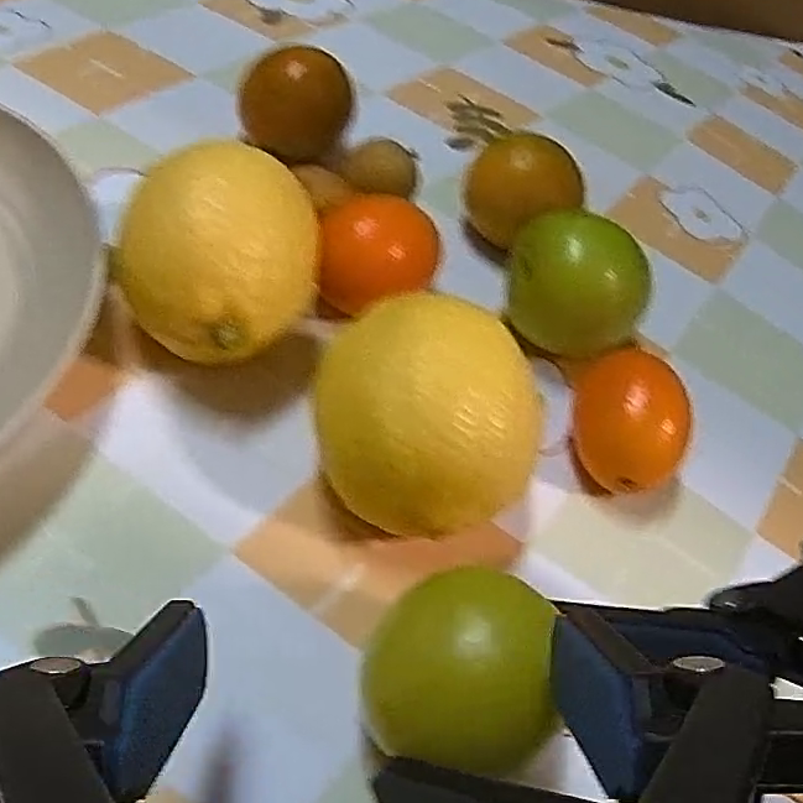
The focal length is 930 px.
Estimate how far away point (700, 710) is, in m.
0.091
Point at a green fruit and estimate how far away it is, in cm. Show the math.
Position in the image: (578, 275)
Edges: (575, 358), (583, 211)
Size in pixels = √((583 − 575)² + (358 − 211)²) = 147 px
Physical size ≈ 4.6 cm
Depth = focal length × physical size / size in pixels = 930 × 4.6 / 147 = 29.1 cm
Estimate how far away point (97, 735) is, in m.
0.094
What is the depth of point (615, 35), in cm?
51.6
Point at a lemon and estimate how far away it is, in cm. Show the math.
Position in the image: (220, 229)
Edges: (216, 141), (216, 363)
Size in pixels = 363 − 141 = 222 px
Physical size ≈ 6.0 cm
Depth = focal length × physical size / size in pixels = 930 × 6.0 / 222 = 25.1 cm
